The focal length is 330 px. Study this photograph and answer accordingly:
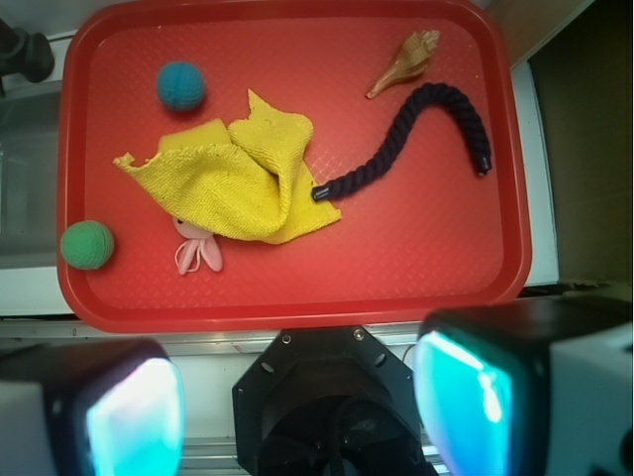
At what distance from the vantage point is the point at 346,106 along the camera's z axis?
299mm

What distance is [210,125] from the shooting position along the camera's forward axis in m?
0.26

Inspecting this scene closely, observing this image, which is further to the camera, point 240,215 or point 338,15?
point 338,15

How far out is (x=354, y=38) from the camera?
0.30 meters

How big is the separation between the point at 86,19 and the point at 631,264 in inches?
20.90

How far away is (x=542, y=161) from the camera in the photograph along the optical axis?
0.31 meters

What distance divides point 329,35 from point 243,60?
0.09 meters

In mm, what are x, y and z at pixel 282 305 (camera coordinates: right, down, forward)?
(-16, 55, 285)

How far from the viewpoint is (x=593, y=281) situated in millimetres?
265

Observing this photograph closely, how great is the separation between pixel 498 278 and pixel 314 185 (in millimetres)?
188

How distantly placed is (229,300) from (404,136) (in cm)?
21.4

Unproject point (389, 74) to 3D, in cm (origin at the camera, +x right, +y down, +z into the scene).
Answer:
(8.1, -15.4, 29.4)

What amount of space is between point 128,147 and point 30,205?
4.33 inches

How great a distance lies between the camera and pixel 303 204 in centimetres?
28.9

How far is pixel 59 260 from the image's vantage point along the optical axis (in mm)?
271

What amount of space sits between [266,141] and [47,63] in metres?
0.24

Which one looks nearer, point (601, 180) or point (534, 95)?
point (601, 180)

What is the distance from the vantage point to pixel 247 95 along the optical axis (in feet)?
0.98

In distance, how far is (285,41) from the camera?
301 millimetres

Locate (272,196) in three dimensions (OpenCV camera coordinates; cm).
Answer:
(-2.3, -3.7, 26.8)
